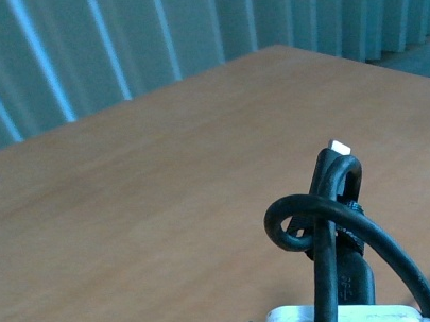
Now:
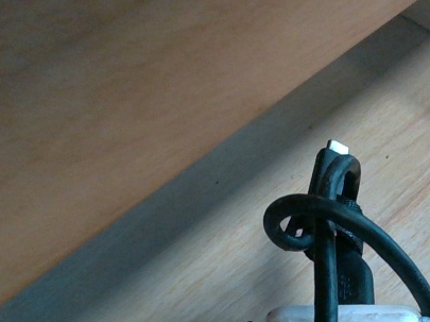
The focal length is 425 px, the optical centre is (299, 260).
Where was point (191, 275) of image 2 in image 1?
out of view
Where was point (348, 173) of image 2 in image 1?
on the gripper
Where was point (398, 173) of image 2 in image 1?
out of view
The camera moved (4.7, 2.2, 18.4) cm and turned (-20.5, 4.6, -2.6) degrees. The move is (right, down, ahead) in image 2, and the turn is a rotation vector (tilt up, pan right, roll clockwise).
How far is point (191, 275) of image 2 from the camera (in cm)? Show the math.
In image 1: out of view, so can't triangulate
Depth by eye ≈ 22.9 cm
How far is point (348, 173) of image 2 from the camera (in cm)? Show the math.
In image 1: it moves with the camera, so can't triangulate
Depth by eye ≈ 11.6 cm
